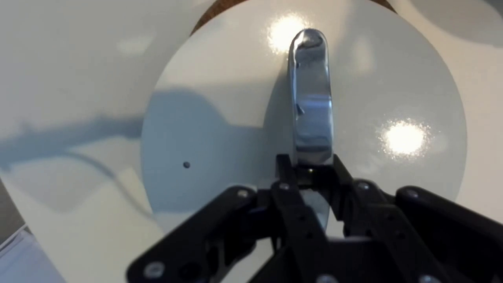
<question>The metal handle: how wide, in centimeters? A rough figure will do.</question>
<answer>roughly 2 cm</answer>
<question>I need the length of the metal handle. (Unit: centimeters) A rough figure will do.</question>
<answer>roughly 8 cm</answer>
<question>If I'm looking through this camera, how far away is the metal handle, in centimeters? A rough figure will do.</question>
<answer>roughly 16 cm</answer>
